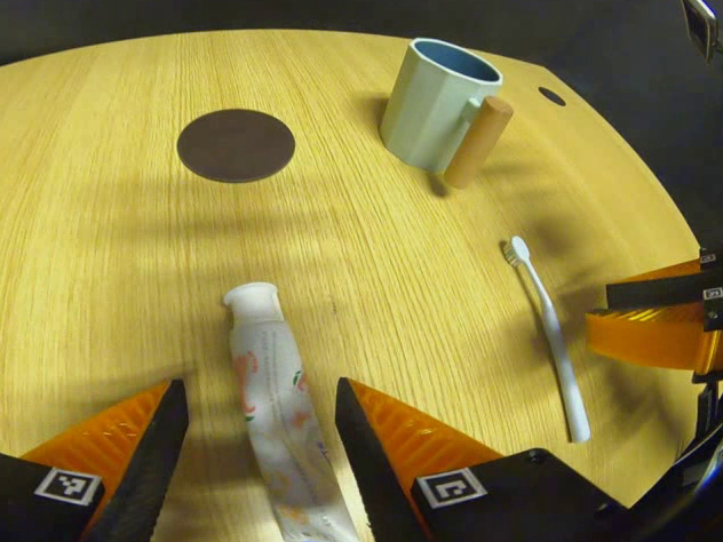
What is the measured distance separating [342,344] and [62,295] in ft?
0.574

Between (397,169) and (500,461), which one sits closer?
(500,461)

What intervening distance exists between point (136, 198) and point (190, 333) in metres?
0.120

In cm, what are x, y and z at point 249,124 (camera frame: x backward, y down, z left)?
(-28.2, -14.5, 9.2)

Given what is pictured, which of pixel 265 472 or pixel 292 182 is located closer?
pixel 265 472

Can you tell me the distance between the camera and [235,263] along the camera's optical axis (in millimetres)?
215

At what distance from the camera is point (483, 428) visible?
0.210 m

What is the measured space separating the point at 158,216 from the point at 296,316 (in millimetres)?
120

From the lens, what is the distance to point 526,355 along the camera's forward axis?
245mm

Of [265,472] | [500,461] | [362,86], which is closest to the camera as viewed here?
[500,461]

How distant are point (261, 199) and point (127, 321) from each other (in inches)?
5.18

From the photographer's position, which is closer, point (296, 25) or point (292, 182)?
point (292, 182)

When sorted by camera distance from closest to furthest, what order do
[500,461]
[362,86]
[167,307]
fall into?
1. [500,461]
2. [167,307]
3. [362,86]

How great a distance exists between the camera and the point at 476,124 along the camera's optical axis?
0.767 feet

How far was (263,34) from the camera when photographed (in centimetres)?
38.3

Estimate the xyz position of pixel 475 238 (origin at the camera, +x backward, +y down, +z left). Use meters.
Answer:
(-0.284, -0.027, -0.093)

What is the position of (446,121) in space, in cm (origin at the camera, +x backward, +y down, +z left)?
(-26.7, -13.0, -7.5)

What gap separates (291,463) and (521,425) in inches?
6.56

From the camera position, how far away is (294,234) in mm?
238

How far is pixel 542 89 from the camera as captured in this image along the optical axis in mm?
529

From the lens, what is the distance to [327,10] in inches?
15.51

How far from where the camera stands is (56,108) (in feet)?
0.762

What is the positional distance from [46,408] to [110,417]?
0.290 ft
